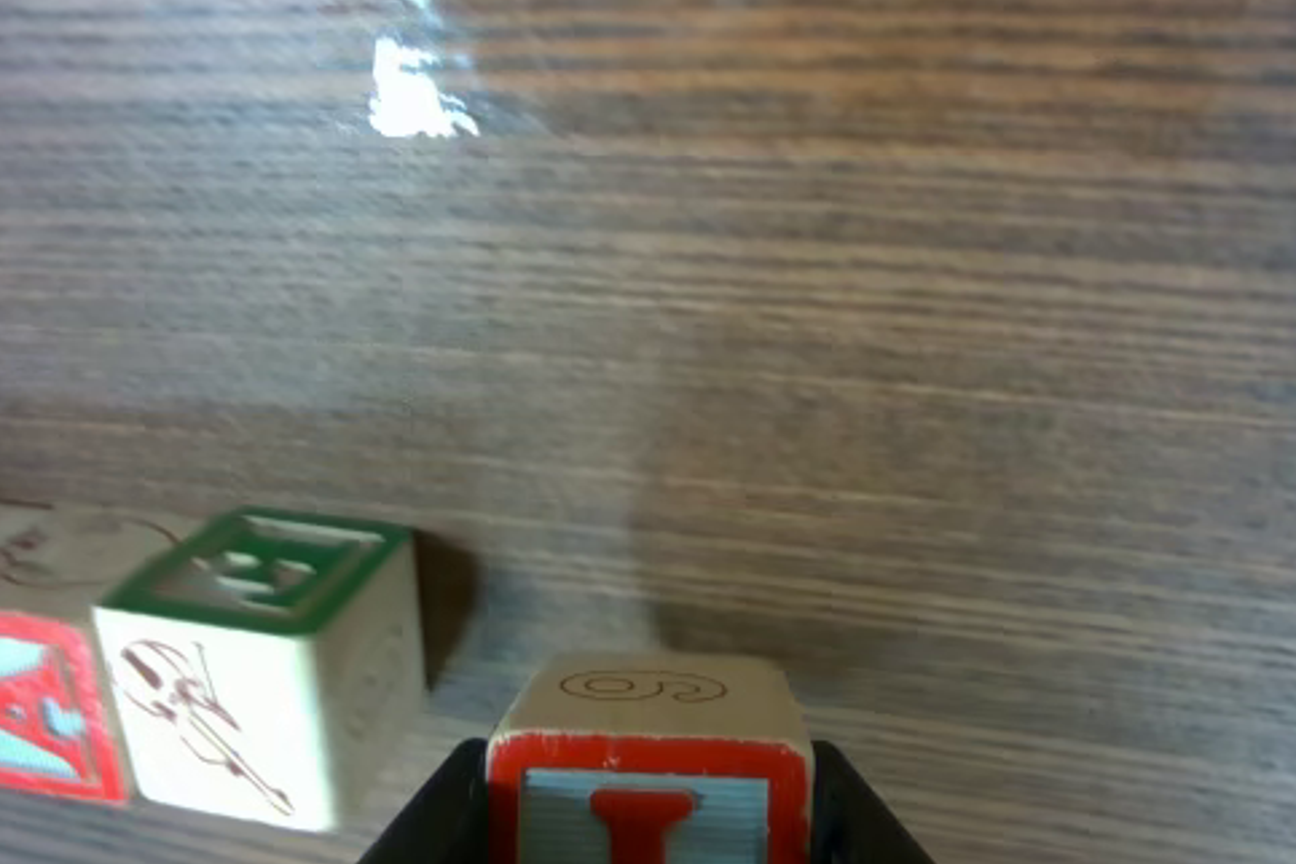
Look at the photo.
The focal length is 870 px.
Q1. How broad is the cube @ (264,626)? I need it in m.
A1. 0.04 m

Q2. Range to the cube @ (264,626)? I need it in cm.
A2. 10 cm

